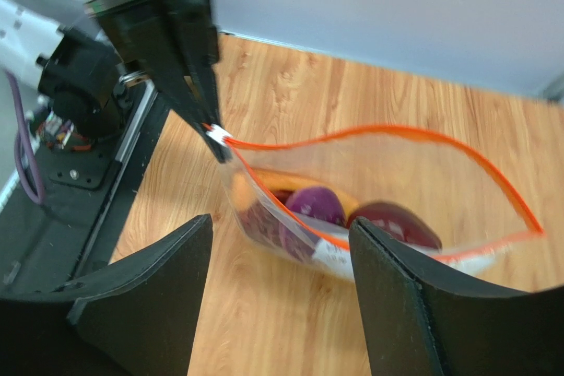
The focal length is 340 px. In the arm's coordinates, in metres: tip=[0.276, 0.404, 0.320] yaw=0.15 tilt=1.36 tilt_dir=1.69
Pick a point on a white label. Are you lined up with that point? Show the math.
White label: pixel (331, 256)
Going straight down, the gripper lands at: (240, 312)
Error right in the picture ≈ 0.056 m
Error up in the picture ≈ 0.018 m
Picture right, in the arm's axes = (cos(yaw), sin(yaw)) = (cos(0.15), sin(0.15)) = (0.989, 0.149)
Picture up, in the arm's axes = (-sin(yaw), cos(yaw)) = (-0.149, 0.989)
Move = error right × picture right + error up × picture up = 0.056 × (0.989, 0.149) + 0.018 × (-0.149, 0.989) = (0.053, 0.026) m
New position = tip + move = (0.276, 0.404) + (0.053, 0.026) = (0.329, 0.430) m
Distance to move = √(0.053² + 0.026²) = 0.059 m
Lined up (within 0.02 m)? 0.059 ≥ 0.02, so no
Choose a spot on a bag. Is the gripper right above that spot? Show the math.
Bag: pixel (398, 175)
Going straight down, the gripper lands at: (240, 312)
Error right in the picture ≈ 0.232 m
Error up in the picture ≈ 0.204 m
Picture right, in the arm's axes = (cos(yaw), sin(yaw)) = (cos(0.15), sin(0.15)) = (0.989, 0.149)
Picture up, in the arm's axes = (-sin(yaw), cos(yaw)) = (-0.149, 0.989)
Move = error right × picture right + error up × picture up = 0.232 × (0.989, 0.149) + 0.204 × (-0.149, 0.989) = (0.199, 0.236) m
New position = tip + move = (0.276, 0.404) + (0.199, 0.236) = (0.475, 0.640) m
Distance to move = √(0.199² + 0.236²) = 0.309 m
Lined up (within 0.02 m)? 0.309 ≥ 0.02, so no
